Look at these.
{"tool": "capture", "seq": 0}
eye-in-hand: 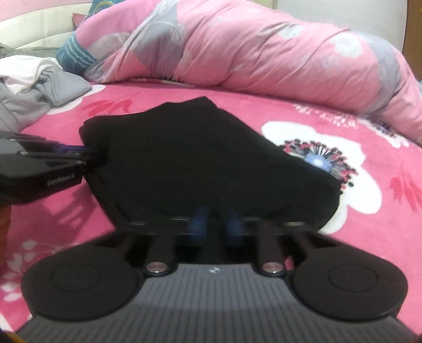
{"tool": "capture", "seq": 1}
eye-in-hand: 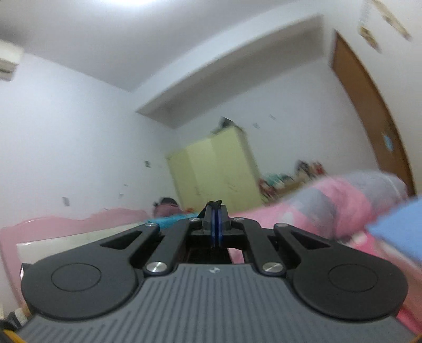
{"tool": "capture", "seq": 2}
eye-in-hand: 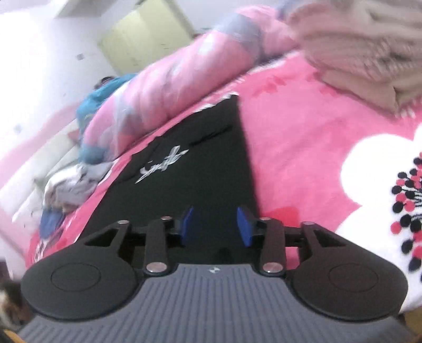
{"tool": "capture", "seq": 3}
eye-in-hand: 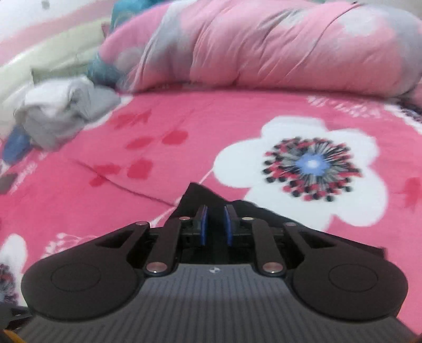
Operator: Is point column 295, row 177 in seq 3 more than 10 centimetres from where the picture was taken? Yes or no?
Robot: Yes
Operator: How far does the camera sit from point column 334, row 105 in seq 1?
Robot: 216.6 centimetres
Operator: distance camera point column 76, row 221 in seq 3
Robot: 19.2 centimetres
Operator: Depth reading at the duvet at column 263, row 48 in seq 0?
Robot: 36.0 centimetres
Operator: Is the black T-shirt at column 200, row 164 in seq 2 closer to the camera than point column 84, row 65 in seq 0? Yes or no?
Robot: Yes
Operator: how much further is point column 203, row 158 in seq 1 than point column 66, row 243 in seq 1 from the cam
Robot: 142.2 centimetres
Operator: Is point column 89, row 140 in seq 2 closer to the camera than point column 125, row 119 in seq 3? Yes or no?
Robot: No
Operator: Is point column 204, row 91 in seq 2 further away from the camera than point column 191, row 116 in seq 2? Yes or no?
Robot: Yes
